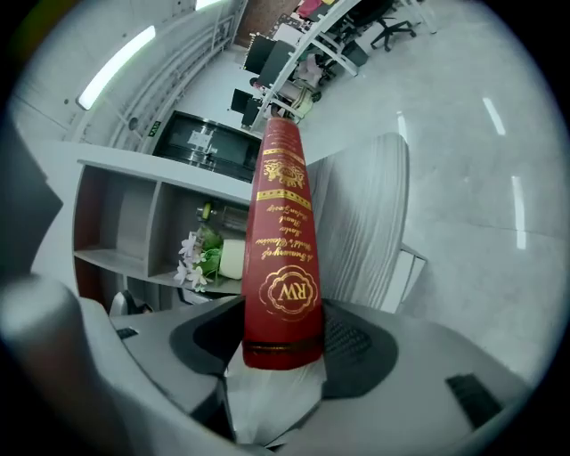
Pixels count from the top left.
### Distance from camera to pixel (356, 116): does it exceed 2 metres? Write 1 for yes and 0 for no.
0

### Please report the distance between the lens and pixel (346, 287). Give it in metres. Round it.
About 0.11 metres

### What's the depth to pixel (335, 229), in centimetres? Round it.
About 13 centimetres

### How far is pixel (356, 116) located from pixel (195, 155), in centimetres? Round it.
About 299 centimetres

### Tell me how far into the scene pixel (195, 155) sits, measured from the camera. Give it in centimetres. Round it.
About 235 centimetres

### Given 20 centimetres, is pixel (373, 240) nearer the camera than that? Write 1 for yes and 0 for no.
1

